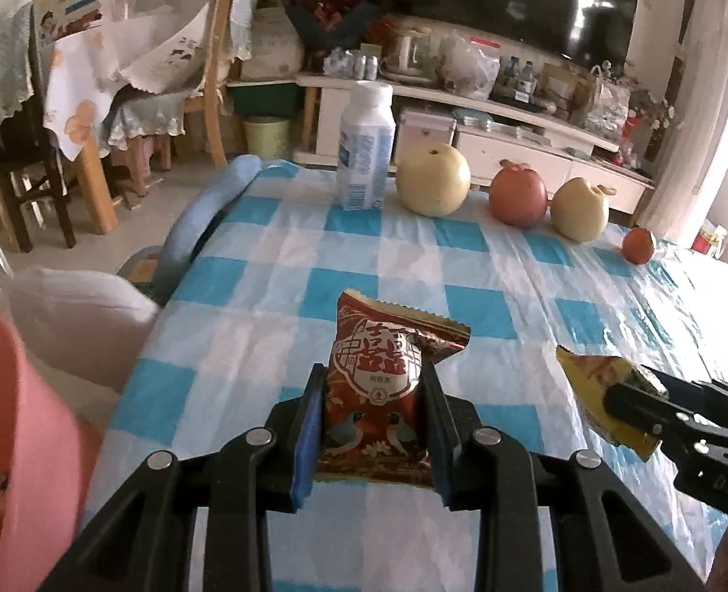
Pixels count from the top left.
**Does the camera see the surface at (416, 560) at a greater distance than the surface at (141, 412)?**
No.

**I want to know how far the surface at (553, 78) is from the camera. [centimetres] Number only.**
114.2

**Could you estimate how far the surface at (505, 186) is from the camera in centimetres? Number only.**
34.6

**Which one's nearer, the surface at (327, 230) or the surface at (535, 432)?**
surface at (535, 432)

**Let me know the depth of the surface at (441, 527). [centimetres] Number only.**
14.0

